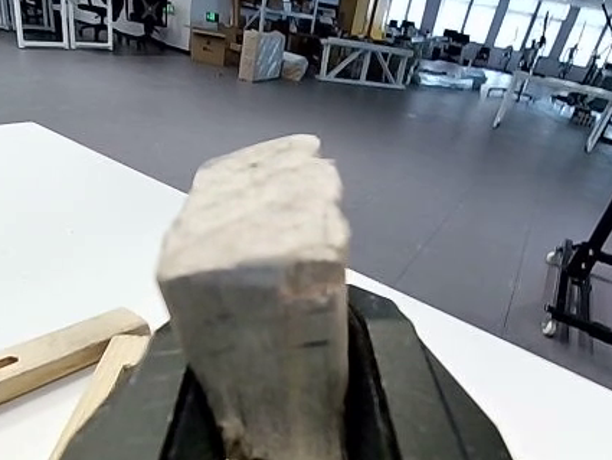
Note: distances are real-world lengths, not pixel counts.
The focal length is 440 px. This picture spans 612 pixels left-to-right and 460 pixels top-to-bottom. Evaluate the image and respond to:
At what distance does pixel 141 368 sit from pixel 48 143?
773 mm

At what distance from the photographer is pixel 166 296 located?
5.8 centimetres

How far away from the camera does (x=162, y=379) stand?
2.37 inches

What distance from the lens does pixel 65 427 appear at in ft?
0.828

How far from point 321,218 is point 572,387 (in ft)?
1.439

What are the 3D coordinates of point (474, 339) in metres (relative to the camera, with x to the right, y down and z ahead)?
(0.165, 0.108, 0.435)

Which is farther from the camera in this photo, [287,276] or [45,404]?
[45,404]

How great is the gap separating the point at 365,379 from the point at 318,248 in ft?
0.074

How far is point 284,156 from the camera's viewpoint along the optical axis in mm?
79

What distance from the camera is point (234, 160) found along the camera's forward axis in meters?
0.081

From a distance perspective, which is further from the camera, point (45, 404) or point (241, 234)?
point (45, 404)

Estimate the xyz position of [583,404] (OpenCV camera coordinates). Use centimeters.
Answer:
(24.1, 15.2, 38.6)

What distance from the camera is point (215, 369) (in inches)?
2.43

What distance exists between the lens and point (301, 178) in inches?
2.81

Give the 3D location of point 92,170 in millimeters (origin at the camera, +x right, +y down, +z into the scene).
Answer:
(-319, -88, 643)

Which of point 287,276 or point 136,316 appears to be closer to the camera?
point 287,276

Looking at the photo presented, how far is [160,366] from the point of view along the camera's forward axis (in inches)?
2.46

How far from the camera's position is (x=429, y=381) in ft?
0.205

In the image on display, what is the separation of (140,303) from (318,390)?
1.209 ft

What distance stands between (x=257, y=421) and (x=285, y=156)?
0.149 ft

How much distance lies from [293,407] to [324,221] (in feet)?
0.096
